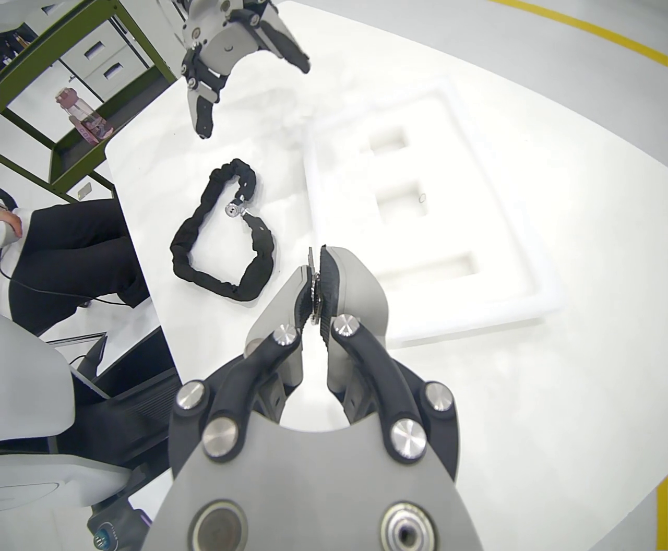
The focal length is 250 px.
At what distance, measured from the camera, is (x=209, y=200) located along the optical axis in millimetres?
393

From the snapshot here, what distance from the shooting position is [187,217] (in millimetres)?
417

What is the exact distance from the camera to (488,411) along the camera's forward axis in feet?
0.70

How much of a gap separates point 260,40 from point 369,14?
2.04m

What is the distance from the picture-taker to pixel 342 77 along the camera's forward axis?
16.53 inches

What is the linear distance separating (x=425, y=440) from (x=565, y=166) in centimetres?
36.0

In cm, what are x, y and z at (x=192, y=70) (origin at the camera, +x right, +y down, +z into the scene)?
(-12.9, -19.8, 24.1)

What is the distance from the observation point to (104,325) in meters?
1.04

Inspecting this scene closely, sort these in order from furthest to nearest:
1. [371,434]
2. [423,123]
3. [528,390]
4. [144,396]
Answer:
[144,396] > [423,123] > [528,390] > [371,434]

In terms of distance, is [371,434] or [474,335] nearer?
[371,434]

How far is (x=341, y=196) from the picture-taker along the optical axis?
0.30 m

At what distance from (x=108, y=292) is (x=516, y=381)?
2.886ft

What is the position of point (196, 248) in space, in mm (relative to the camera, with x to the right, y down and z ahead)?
(-193, -28, 385)

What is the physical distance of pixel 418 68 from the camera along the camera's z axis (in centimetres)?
37.7

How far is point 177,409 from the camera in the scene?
0.07m

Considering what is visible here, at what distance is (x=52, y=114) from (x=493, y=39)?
3.40 meters

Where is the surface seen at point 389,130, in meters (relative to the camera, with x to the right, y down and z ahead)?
(0.086, -0.174, 0.312)

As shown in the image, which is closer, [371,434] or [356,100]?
[371,434]

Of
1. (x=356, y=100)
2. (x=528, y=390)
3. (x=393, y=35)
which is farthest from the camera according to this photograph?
(x=393, y=35)

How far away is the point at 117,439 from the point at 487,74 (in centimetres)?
101.4

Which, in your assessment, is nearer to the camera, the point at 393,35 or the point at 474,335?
the point at 474,335

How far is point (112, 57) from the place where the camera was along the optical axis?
4.355 ft

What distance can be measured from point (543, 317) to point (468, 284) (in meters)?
0.08
